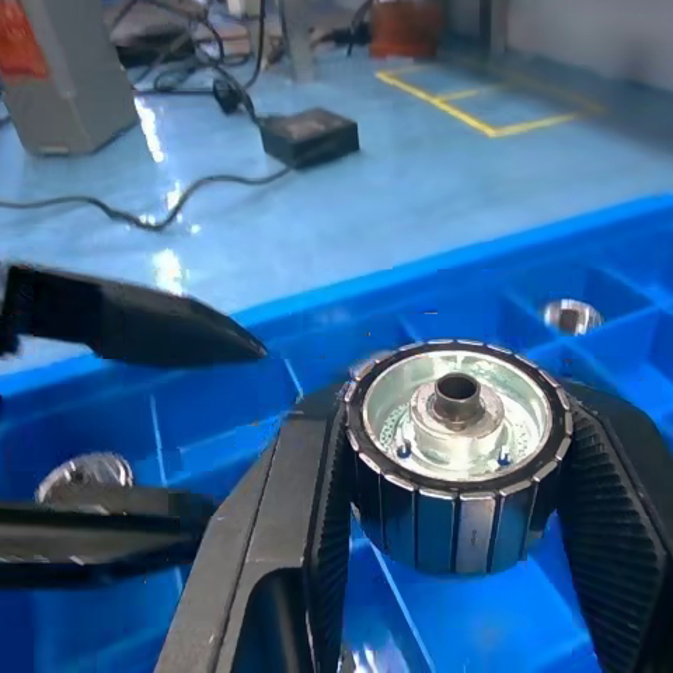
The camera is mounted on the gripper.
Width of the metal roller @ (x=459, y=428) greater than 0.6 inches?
yes
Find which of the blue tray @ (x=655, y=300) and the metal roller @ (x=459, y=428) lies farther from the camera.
the blue tray
